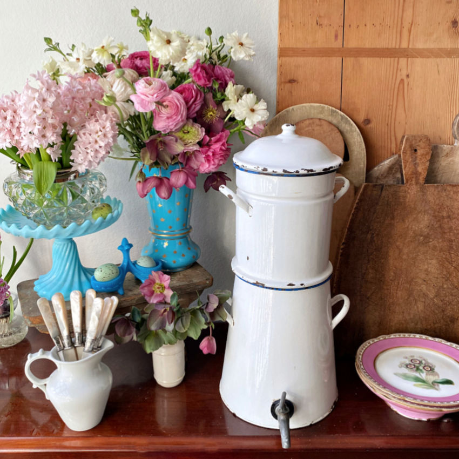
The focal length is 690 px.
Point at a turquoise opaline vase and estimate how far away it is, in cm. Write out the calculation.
Location: (171, 227)
Edge pixels: (163, 169), (175, 271)
Span in pixels = √((175 − 163)² + (271 − 169)²) = 103 px
Actual span ≈ 17.3 cm
Distance = focal length × actual span ÷ span in pixels = 690 × 17.3 ÷ 103 = 115.9 cm
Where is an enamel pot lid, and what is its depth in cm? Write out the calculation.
Location: (287, 155)
Edge pixels: (235, 154), (342, 160)
Span in pixels = √((342 − 235)² + (160 − 154)²) = 107 px
Actual span ≈ 14.7 cm
Distance = focal length × actual span ÷ span in pixels = 690 × 14.7 ÷ 107 = 94.8 cm
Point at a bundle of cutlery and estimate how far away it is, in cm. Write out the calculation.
Location: (92, 323)
Edge pixels: (52, 337), (117, 301)
Span in pixels = √((117 − 52)² + (337 − 301)²) = 74 px
Actual span ≈ 10.9 cm
Distance = focal length × actual span ÷ span in pixels = 690 × 10.9 ÷ 74 = 101.6 cm
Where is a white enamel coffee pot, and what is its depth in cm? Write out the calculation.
Location: (284, 208)
Edge pixels: (279, 288), (290, 124)
Span in pixels = √((290 − 279)² + (288 − 124)²) = 164 px
Actual span ≈ 23.0 cm
Distance = focal length × actual span ÷ span in pixels = 690 × 23.0 ÷ 164 = 96.8 cm
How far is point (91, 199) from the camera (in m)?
1.091
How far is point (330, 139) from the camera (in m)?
1.149
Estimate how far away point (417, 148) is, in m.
1.117
